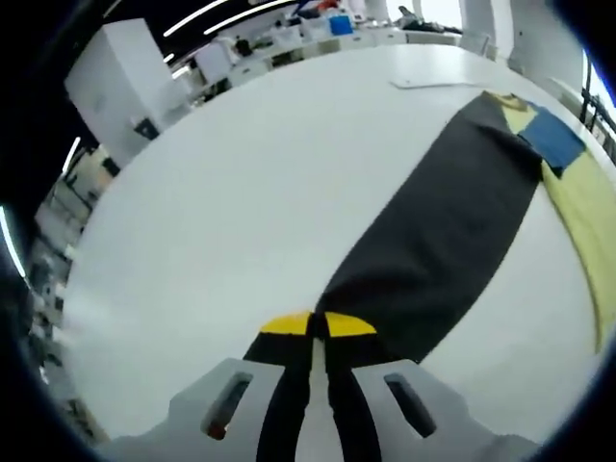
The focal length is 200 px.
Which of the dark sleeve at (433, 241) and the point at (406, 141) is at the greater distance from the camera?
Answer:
The point at (406, 141).
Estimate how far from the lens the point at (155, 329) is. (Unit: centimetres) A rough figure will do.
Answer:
The depth is 15 cm.
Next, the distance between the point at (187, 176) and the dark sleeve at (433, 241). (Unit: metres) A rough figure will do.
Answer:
Just about 0.36 m.
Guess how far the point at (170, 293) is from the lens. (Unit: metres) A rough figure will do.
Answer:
Somewhere near 0.17 m.
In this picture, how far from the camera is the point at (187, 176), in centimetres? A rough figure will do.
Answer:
The camera is 30 cm from the point at (187, 176).
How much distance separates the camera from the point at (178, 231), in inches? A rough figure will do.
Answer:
It's about 9 in away.
